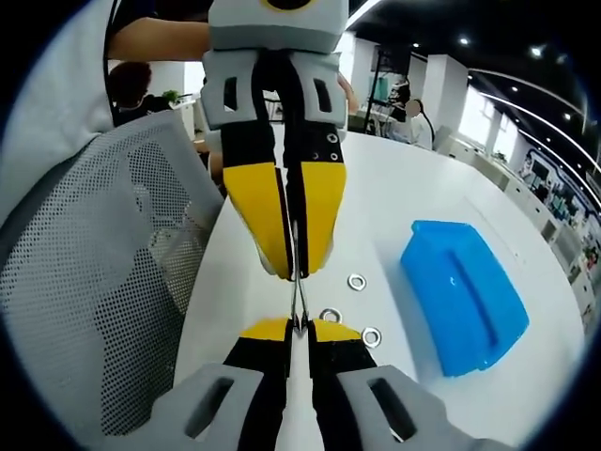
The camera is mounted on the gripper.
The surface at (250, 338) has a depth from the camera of 3.1 inches.
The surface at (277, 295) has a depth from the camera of 6.7 inches.
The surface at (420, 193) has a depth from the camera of 14.7 inches.
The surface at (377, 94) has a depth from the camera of 58.8 inches.
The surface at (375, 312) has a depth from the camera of 6.5 inches.
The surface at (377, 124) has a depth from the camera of 78.5 inches.
